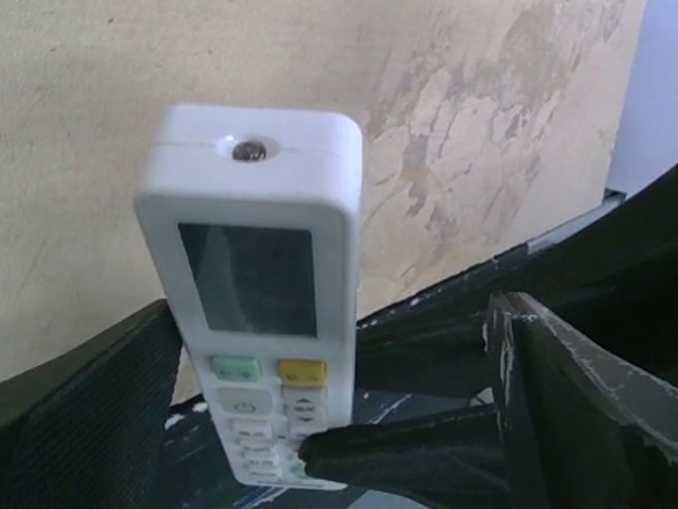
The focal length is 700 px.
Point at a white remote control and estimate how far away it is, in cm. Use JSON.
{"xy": [246, 199], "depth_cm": 10.4}
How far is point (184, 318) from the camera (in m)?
0.13
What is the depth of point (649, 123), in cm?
74.3
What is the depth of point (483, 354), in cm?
19.0
